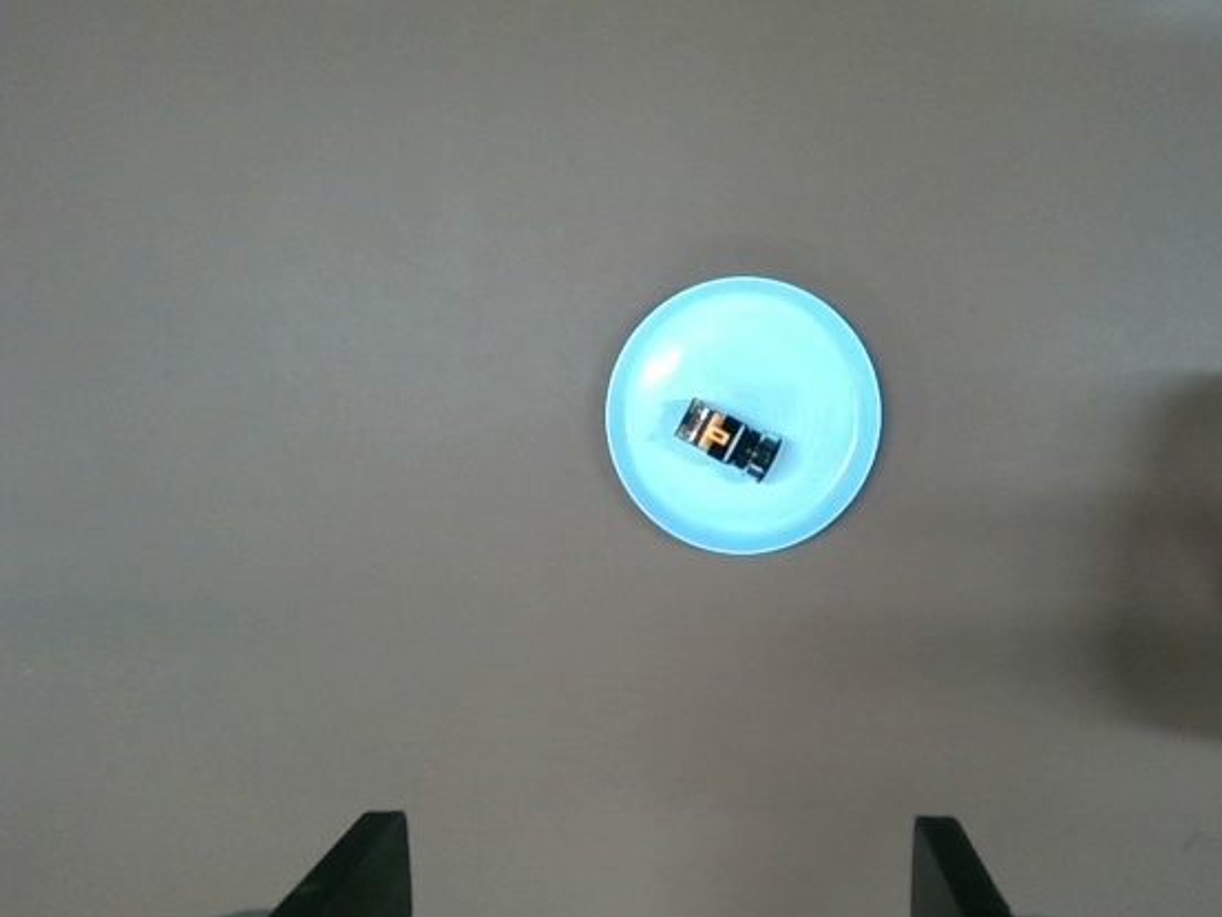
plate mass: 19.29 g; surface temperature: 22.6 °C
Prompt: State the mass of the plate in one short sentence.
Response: The plate's mass is 19.29 g.

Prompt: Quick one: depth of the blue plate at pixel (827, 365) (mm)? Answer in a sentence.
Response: It's roughly 584 mm from the lens.

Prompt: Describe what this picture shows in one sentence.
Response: A small black and orange object lies on a round light blue plate on a plain grey-brown surface, with two dark gripper fingers at the bottom edge.

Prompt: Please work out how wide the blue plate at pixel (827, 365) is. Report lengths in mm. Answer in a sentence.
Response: I'd say 188 mm.

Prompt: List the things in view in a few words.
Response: Blue plate, small black and orange object, gripper fingers

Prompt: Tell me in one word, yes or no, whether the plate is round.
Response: Yes

